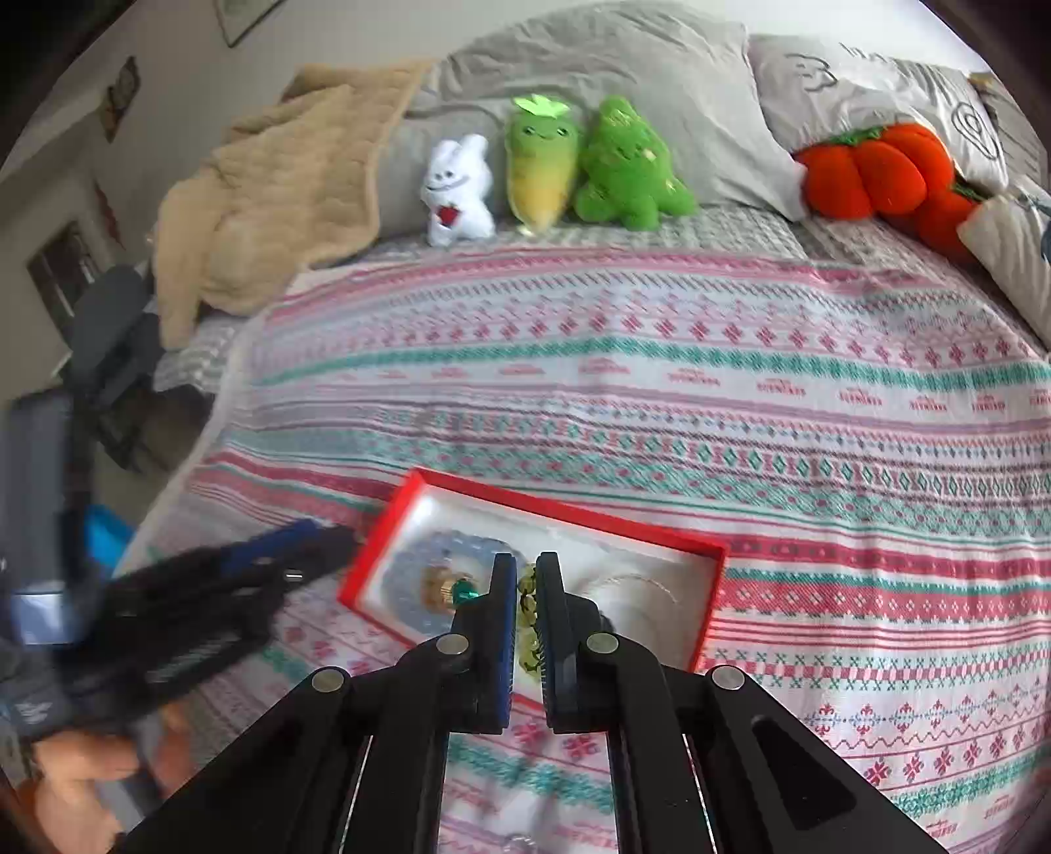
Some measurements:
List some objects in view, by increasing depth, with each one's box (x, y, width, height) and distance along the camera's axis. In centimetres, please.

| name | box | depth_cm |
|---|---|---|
| red white box | [339, 468, 388, 202] | 17.1 |
| green tree plush | [574, 97, 122, 134] | 41.6 |
| yellow green plush toy | [505, 95, 76, 138] | 42.5 |
| white bunny plush | [421, 134, 74, 113] | 48.6 |

